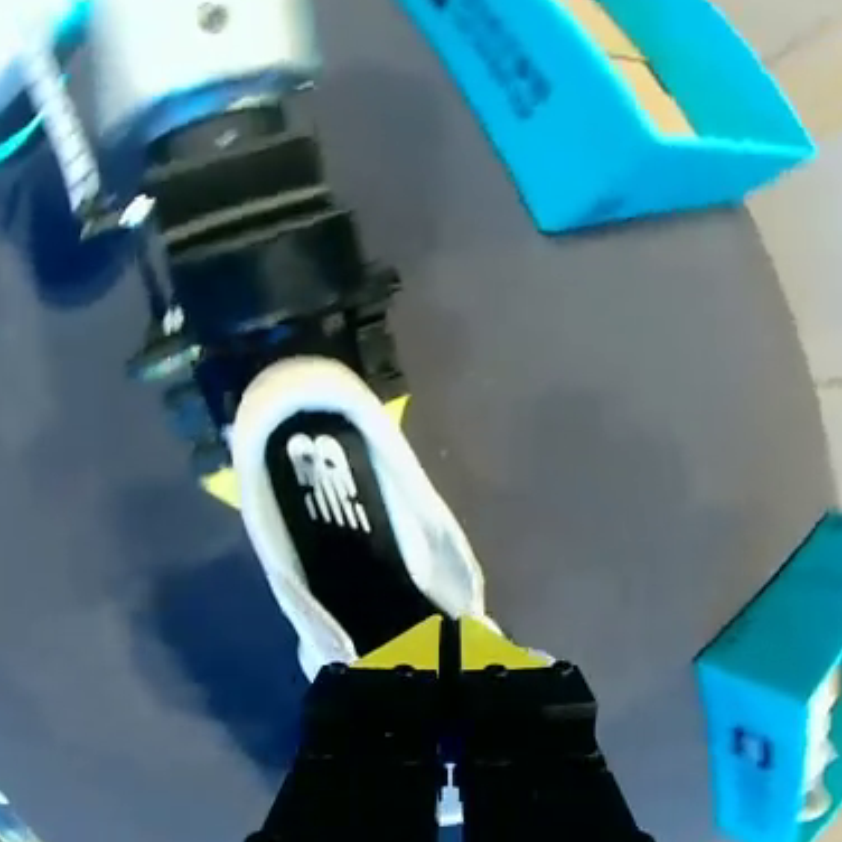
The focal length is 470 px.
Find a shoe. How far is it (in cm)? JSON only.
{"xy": [363, 549], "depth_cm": 25.2}
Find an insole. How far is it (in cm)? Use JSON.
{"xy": [319, 464], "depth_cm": 24.5}
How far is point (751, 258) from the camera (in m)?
0.44
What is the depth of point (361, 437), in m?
0.25
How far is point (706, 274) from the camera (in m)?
0.41
